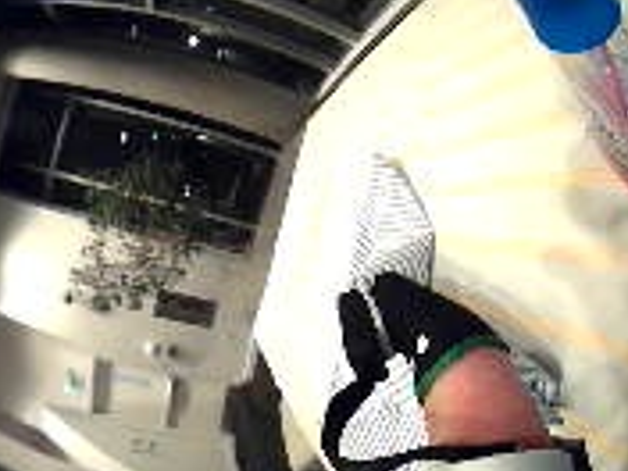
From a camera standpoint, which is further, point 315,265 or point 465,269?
point 315,265

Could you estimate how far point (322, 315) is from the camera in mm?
548

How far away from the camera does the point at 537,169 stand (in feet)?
0.70

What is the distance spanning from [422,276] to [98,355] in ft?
12.25

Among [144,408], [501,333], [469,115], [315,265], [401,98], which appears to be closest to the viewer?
[501,333]

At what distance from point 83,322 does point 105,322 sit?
27.8 cm

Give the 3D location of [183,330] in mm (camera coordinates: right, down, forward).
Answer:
(-1516, 1107, 2942)

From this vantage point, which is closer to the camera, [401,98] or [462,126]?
[462,126]

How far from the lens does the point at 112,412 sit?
253.6 cm

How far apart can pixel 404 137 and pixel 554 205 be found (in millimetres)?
287

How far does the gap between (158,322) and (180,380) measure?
76.8 cm

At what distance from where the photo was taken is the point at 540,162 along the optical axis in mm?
211

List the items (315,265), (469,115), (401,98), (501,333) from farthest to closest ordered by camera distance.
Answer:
(315,265) → (401,98) → (469,115) → (501,333)

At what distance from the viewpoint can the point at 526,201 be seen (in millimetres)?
221

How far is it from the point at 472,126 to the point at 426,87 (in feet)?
0.51

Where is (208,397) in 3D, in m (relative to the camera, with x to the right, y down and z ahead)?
(-1.320, 2.047, 3.026)

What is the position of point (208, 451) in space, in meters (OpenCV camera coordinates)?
(-1.402, 2.892, 2.935)

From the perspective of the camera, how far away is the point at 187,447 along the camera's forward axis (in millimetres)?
2834

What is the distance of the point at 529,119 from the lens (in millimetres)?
226

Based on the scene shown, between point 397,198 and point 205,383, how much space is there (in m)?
3.55

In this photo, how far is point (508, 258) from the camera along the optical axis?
228mm

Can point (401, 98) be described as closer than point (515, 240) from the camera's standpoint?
No

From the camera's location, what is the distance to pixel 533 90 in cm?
22.3
